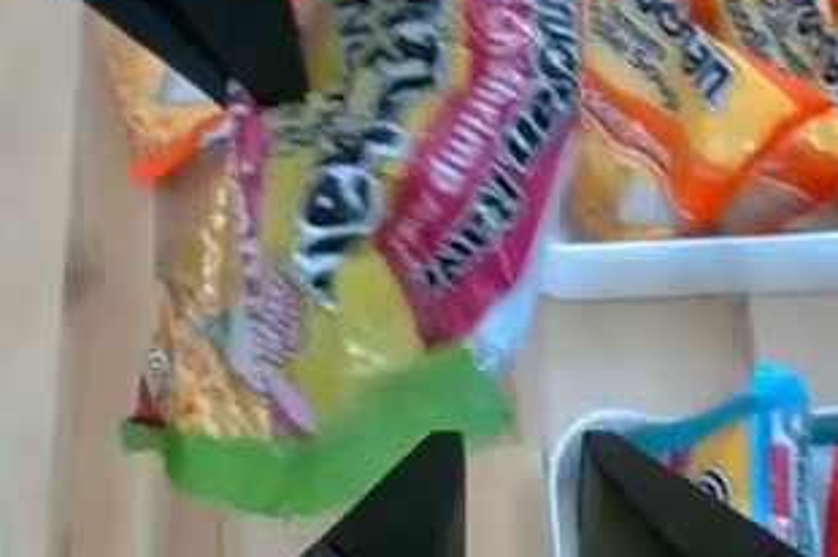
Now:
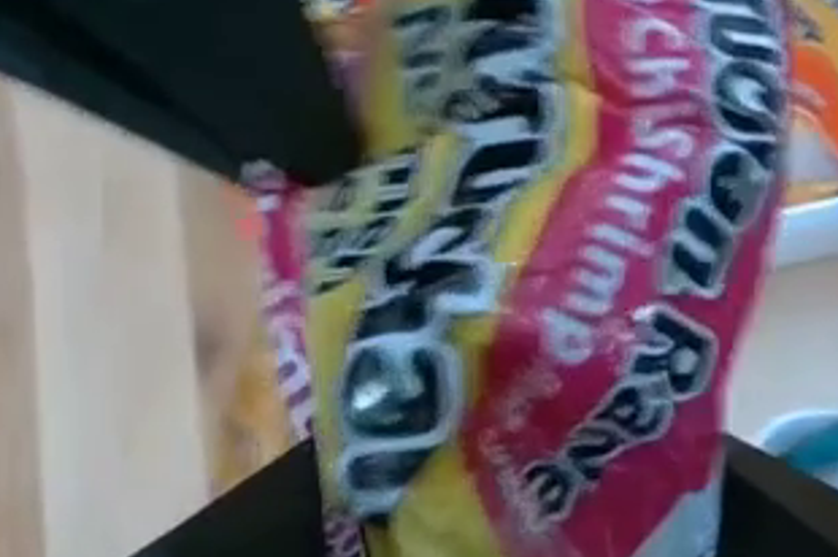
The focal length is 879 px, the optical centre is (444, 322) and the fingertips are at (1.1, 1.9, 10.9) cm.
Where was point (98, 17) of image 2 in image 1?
out of view
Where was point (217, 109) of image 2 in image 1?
[219, 37]
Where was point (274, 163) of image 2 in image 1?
[245, 86]
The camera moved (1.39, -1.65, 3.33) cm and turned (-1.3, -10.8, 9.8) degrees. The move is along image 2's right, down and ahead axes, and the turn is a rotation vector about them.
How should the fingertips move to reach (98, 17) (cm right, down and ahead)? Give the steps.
Same point in image 1: out of view, so can't triangulate
Estimated depth ≈ 10.6 cm
Right of the camera = (x − centre x) × depth ÷ focal length = (98 − 444) × 10.6 ÷ 879 = -4.2 cm
Down from the camera = (y − centre y) × depth ÷ focal length = (17 − 322) × 10.6 ÷ 879 = -3.7 cm
Offset = (right, down, depth) − fingertips = (-4.2, -3.7, 10.6) − (1.1, 1.9, 10.9) = (-5.3, -5.6, -0.3) cm
Between the fingers? no
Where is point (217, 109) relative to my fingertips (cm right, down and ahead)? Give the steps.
Same point in image 1: (219, 37)
Lens distortion: small
With the camera's turn undone = (219, 37) rotated by (1.3, 10.8, -9.8) degrees = (342, 53)
Parallax in x = 342 − 217 = 125 px
Pixels from centre = 342 − 444 = -102 px
Depth = (focal length × move right − pixels from centre × move ahead) ÷ parallax = (879 × 1.39 − (-102) × 3.33) ÷ 125 = (1221.81 − (-339.66)) ÷ 125 = 1561.47 ÷ 125 = 12.5 cm
Right of the camera = (x − centre x) × depth ÷ focal length = (217 − 444) × 12.5 ÷ 879 = -3.2 cm
Down from the camera = (y − centre y) × depth ÷ focal length = (109 − 322) × 12.5 ÷ 879 = -3.0 cm
Offset = (right, down, depth) − fingertips = (-3.2, -3.0, 12.5) − (1.1, 1.9, 10.9) = (-4.3, -4.9, 1.6) cm
Between the fingers? no
